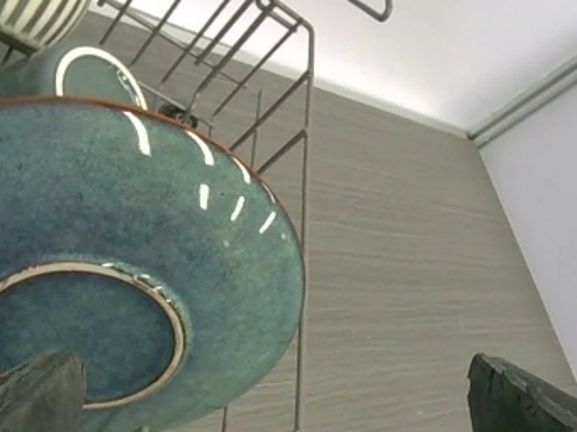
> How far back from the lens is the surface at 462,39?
90.7 cm or so.
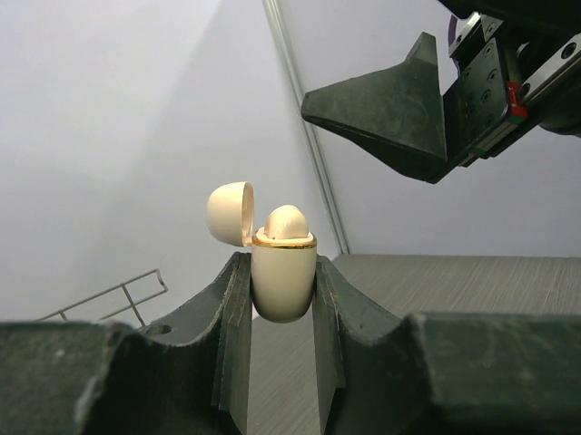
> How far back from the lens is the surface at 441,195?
85.3 cm or so.
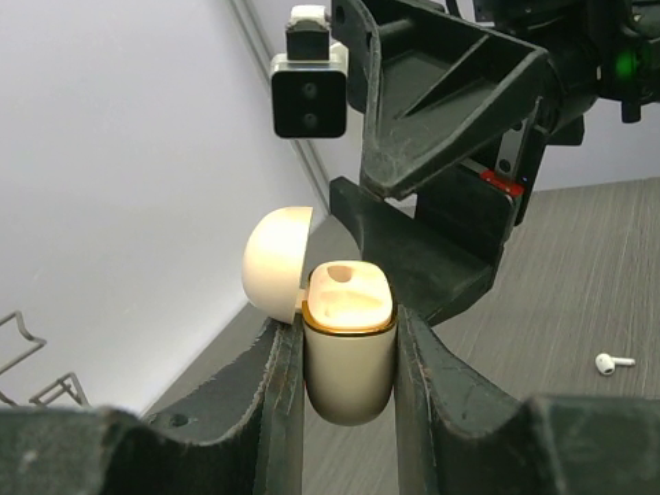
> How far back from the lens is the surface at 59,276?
70.2 cm or so.
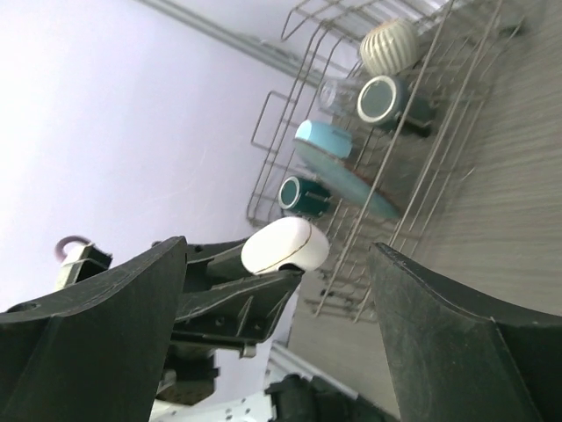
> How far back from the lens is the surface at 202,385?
35.3 cm or so.
